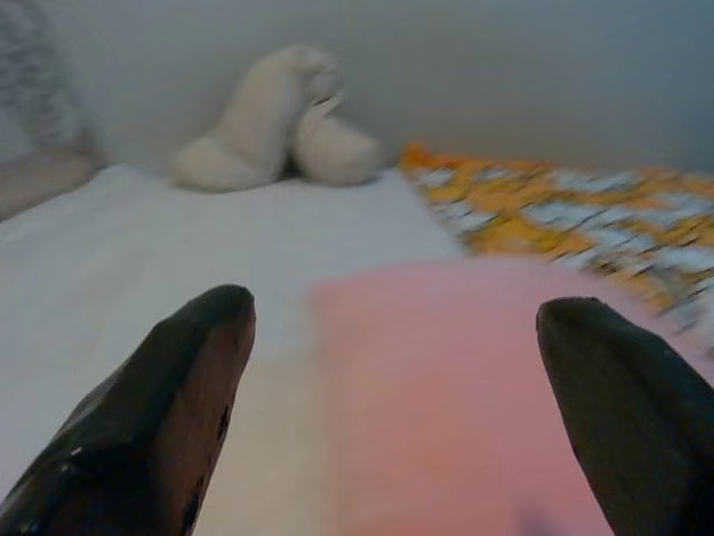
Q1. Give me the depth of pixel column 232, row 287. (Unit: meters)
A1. 0.100 m.

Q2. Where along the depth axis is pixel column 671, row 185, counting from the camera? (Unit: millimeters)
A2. 1009 mm.

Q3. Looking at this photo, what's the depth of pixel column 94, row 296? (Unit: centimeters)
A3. 53.5 cm.

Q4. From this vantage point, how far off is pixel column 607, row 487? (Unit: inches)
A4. 3.0 in.

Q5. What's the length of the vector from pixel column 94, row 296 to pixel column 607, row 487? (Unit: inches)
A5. 22.8 in.

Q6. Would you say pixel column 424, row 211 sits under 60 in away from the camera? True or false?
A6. True.

